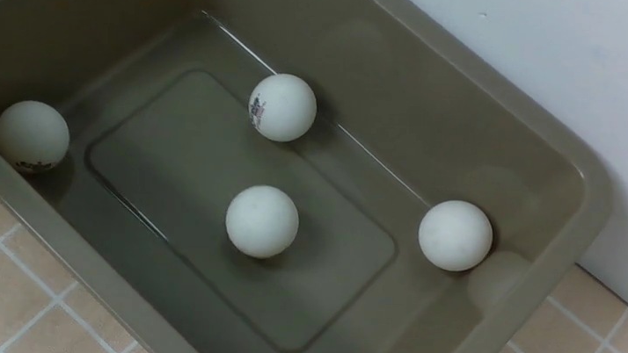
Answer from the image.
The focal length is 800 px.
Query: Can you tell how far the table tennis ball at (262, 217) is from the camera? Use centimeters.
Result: 43.2 centimeters
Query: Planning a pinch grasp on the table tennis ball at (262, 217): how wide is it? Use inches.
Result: 1.6 inches
